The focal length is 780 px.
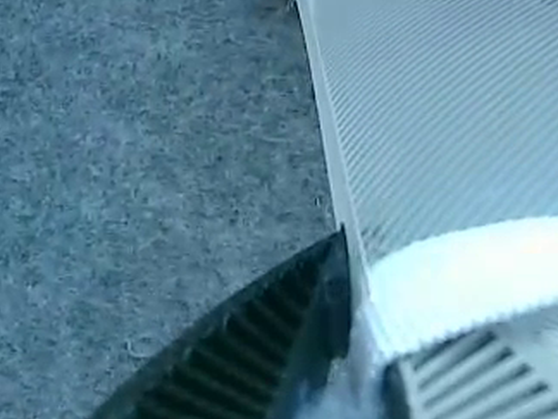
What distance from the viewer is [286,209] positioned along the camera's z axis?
0.28m

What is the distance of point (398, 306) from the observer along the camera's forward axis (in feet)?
0.35

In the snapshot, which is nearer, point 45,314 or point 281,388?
point 281,388

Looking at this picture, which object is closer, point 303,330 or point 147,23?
point 303,330

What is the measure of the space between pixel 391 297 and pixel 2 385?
223mm

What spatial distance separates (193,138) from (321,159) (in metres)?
0.05

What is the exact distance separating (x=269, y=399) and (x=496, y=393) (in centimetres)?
2.8

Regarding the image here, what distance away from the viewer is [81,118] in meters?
0.29

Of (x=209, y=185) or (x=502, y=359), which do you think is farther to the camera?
(x=209, y=185)

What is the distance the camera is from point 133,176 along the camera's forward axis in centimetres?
28.5

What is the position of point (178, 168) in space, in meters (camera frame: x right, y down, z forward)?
(-0.036, -0.015, 0.283)

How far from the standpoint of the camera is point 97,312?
0.946 ft

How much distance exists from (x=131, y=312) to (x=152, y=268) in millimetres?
17

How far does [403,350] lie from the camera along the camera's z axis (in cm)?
10.3

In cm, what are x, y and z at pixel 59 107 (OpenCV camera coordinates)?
(-7.8, -3.7, 28.9)

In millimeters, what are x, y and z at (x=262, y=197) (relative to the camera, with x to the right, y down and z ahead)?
(-6, -4, 278)

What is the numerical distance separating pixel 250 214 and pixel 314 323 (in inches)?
6.57

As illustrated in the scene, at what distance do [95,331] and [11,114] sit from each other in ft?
0.27

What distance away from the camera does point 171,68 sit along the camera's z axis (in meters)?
0.28

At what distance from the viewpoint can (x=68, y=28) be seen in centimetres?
28.8

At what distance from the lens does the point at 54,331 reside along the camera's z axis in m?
0.29
